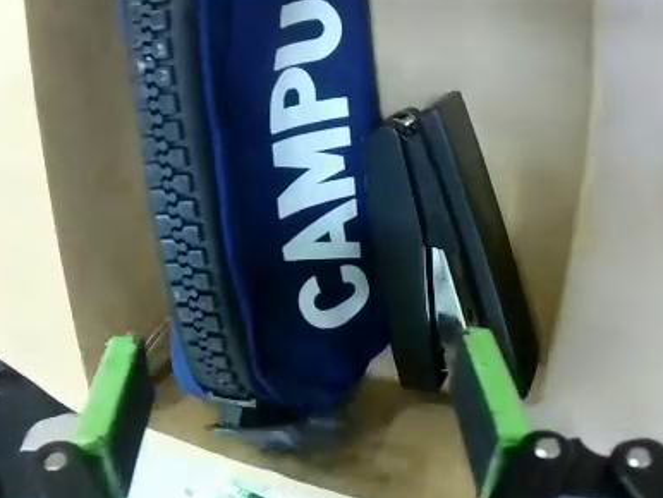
Depth of the open cardboard box at pixel (66,115) from the viewer? 218 millimeters
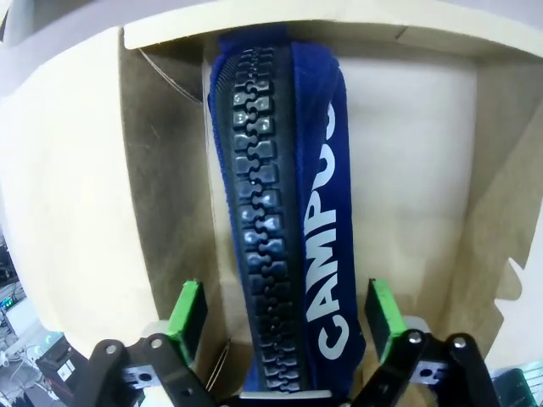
Depth of the box at pixel (165,170) from the viewer? 155 millimeters
